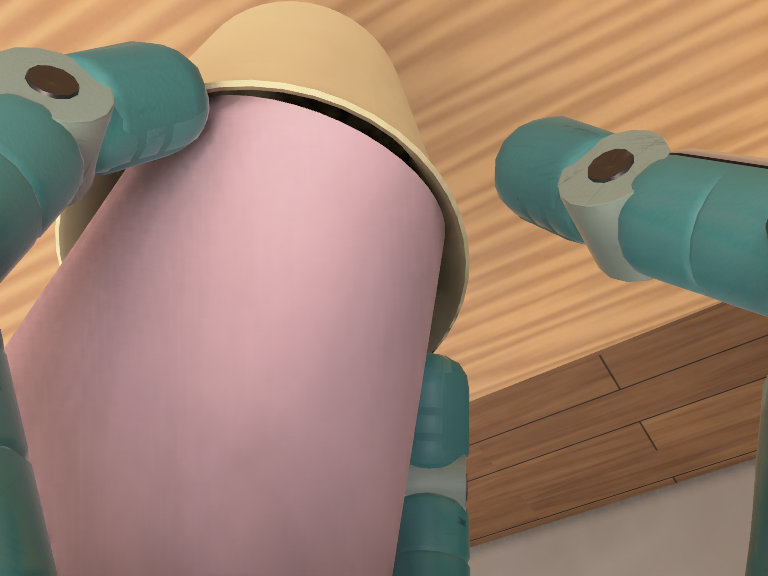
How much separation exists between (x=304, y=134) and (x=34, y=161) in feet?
0.15

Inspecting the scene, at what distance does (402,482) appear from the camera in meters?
0.12

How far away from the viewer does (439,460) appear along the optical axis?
0.15 m

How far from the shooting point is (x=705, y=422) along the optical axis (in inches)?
64.35

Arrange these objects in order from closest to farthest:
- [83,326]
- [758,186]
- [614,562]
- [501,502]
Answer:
[758,186]
[83,326]
[614,562]
[501,502]

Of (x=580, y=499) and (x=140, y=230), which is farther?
(x=580, y=499)

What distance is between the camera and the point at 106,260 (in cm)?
10.7

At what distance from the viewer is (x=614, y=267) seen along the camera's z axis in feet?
0.34

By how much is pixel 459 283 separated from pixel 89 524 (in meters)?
0.09

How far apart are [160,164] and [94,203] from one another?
1.39 inches

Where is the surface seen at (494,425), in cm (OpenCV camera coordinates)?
(26.4, 32.9, 164.7)

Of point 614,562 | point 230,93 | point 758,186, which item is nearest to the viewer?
point 758,186

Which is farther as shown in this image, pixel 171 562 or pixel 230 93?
pixel 230 93

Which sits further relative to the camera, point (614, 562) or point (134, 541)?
point (614, 562)

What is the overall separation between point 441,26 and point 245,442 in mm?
261

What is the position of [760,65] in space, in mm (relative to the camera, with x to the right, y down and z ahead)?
(175, -104, 321)

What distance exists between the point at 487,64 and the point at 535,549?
5.896 ft

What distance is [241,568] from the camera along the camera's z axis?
3.43 inches

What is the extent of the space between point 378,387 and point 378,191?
0.113 feet

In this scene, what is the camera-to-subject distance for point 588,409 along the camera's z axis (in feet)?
5.27

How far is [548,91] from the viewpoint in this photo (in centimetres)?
32.9

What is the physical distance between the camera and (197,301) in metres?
0.10

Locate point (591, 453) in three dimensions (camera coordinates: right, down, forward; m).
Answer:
(0.516, 0.412, 1.713)
